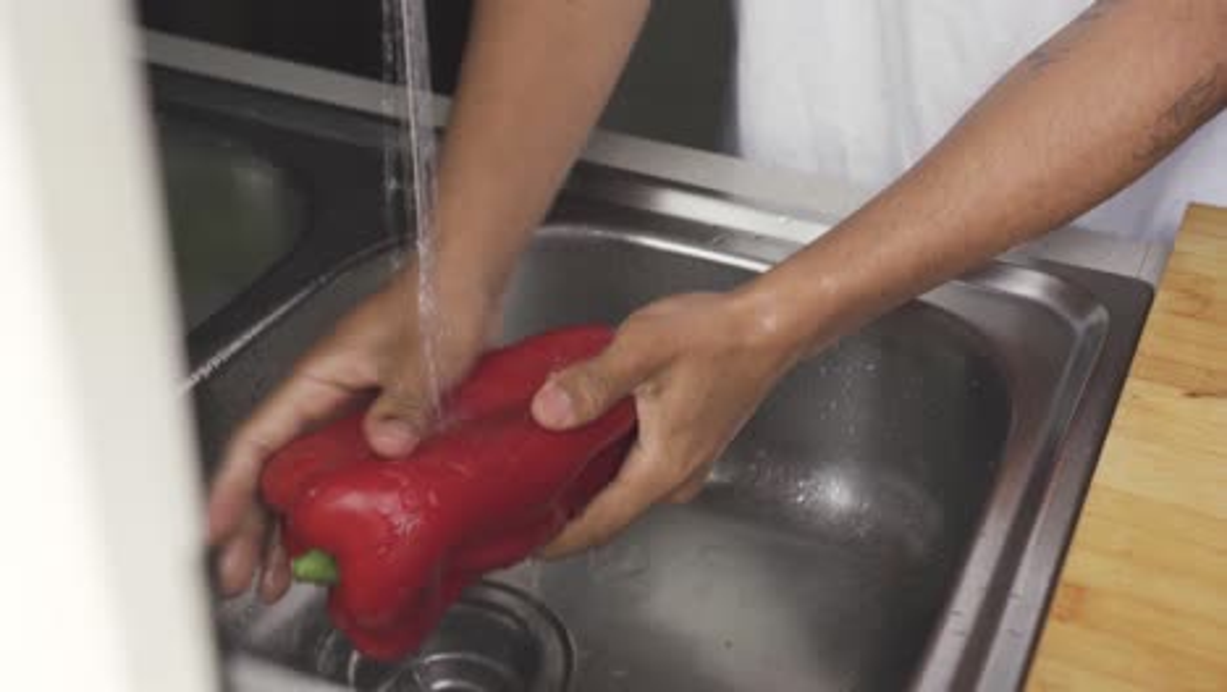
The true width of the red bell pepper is 8 cm.
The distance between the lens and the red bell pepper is 100 cm.
